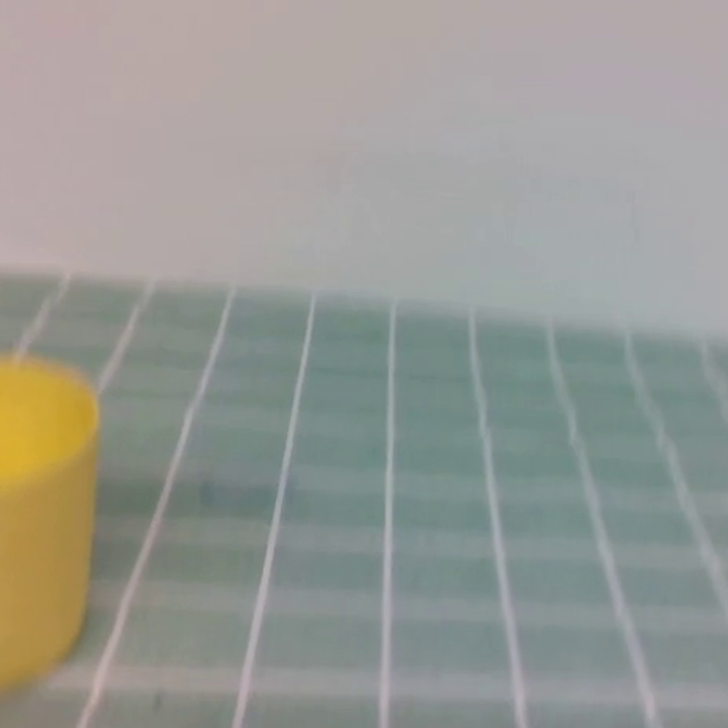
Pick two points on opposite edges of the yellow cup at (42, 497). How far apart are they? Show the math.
Physical size ~ 10.6 cm
Endpoints: (42, 360), (42, 676)
Apparent size = 676 - 360 = 316 px
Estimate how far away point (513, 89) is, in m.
0.551
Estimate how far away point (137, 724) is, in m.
0.316
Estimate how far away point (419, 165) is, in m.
0.569
